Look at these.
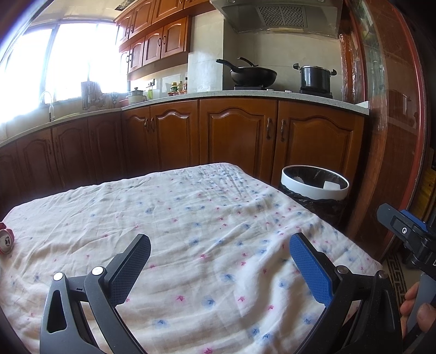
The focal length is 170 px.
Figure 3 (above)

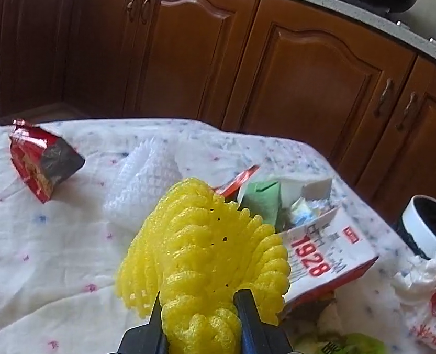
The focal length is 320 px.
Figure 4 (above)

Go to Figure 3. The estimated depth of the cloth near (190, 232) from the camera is 279mm.
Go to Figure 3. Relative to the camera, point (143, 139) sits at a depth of 1341mm.
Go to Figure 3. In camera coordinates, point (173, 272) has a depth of 199mm.
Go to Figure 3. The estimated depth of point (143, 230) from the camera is 272mm.
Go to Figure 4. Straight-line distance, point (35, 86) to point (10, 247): 1404mm.
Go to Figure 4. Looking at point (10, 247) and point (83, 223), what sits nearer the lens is point (10, 247).
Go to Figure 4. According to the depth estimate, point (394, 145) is 671mm from the camera.
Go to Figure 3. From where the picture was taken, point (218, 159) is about 1089mm away.
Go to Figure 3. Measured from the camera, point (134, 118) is 1312mm away.
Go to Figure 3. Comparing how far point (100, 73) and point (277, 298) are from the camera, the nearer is point (277, 298).
